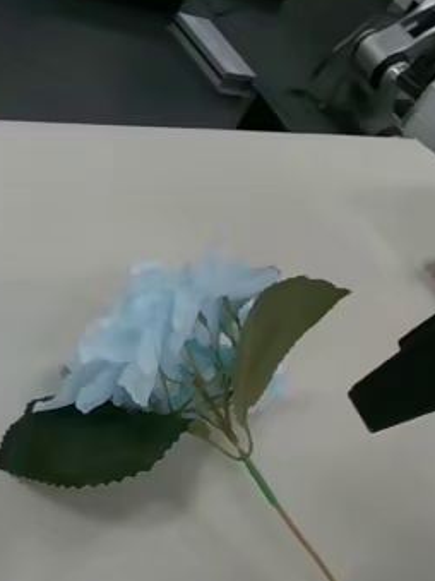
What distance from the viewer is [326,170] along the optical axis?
804 millimetres

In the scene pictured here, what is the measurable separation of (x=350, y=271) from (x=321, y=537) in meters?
0.317

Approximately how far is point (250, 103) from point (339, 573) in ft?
7.468

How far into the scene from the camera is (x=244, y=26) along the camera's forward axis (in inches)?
127.19

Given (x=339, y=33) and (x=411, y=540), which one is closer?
(x=411, y=540)

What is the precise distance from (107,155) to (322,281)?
25.0 cm

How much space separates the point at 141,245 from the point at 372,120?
6.964 feet

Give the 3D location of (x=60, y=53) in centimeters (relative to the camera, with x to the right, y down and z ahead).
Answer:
(-50.1, -76.1, 226.2)

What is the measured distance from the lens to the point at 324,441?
18.66 inches

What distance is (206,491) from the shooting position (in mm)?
391

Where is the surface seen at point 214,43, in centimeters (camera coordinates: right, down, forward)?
(-0.6, -99.6, 279.0)

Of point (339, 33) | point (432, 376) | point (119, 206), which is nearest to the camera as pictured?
point (432, 376)

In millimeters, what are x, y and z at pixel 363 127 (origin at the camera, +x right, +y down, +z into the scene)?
(542, -600, 2486)

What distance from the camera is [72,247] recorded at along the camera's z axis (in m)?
0.477

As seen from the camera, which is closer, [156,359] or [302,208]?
[156,359]

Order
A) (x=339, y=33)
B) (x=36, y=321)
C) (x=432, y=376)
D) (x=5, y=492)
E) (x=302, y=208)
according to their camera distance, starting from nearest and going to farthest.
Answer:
(x=432, y=376) → (x=5, y=492) → (x=36, y=321) → (x=302, y=208) → (x=339, y=33)

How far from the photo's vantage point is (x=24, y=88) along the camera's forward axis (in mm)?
2036

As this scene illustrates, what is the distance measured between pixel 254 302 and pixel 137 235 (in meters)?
0.170

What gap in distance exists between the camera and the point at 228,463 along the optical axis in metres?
0.414

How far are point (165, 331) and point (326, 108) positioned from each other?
2.505 meters

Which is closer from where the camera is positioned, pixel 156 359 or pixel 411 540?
pixel 156 359

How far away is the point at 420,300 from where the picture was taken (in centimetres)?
70.7

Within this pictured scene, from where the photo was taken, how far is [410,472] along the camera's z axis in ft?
1.640
